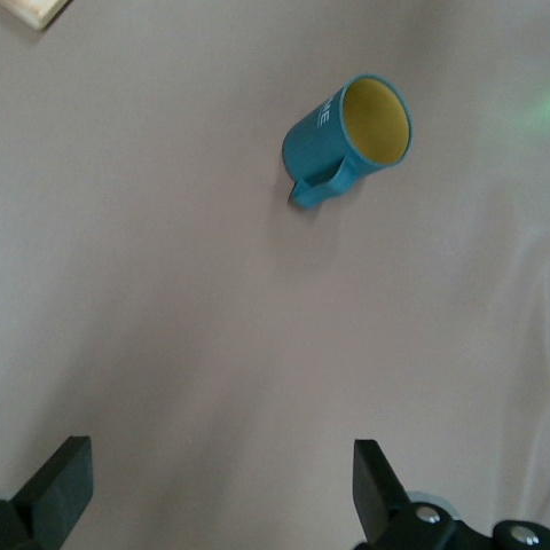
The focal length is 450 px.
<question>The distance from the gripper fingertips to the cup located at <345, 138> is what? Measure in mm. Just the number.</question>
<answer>272</answer>
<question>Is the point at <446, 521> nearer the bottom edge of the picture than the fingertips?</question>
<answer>yes</answer>
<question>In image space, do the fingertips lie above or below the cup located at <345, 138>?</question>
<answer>below</answer>
